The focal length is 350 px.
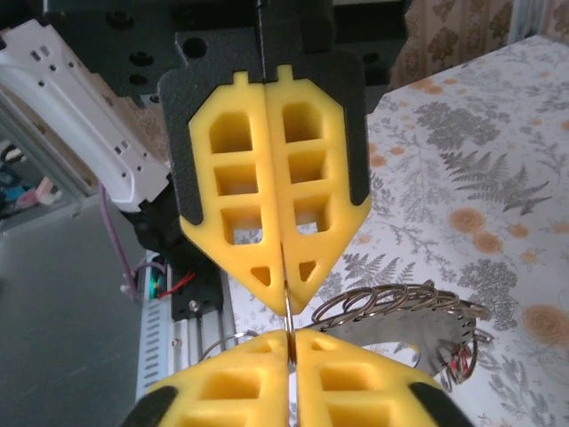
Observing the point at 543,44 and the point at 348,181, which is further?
the point at 543,44

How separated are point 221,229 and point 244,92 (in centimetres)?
3.5

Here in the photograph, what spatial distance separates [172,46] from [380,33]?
0.07m

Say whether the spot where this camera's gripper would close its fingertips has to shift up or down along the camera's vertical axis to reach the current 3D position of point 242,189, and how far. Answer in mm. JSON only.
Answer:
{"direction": "up", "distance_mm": 42}

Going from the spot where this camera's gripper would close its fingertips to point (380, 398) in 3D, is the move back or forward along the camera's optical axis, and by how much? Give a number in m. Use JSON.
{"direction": "back", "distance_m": 0.034}

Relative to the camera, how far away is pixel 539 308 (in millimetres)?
346

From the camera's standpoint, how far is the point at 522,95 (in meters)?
0.58

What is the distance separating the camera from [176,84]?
84 mm

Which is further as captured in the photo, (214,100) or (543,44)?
(543,44)

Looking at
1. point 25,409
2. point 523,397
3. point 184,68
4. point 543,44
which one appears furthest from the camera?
point 543,44

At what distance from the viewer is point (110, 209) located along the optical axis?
2.280ft

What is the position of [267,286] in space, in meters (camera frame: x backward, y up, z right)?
(-0.093, -0.020, -0.005)

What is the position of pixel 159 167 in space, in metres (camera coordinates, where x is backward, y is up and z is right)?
(-0.408, 0.054, -0.150)

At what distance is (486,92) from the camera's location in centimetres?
60.9

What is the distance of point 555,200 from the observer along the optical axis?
16.71 inches

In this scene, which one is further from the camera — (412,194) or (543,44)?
(543,44)

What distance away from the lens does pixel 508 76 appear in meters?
0.62

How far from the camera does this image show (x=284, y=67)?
8.6 centimetres

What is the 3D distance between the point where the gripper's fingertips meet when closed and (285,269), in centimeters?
2.0

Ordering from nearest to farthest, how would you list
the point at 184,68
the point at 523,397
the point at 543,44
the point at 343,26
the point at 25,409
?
the point at 184,68 < the point at 343,26 < the point at 523,397 < the point at 25,409 < the point at 543,44

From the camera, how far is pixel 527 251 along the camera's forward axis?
390 millimetres

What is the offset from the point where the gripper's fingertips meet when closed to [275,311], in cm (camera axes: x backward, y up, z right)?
(-0.2, 0.9, -0.4)

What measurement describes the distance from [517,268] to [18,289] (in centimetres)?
76.1

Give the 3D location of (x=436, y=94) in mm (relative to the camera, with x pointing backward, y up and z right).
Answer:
(-645, 222, 280)

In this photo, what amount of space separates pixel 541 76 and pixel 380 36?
2.156 feet

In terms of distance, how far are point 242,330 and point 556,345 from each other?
323mm

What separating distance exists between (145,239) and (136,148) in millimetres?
115
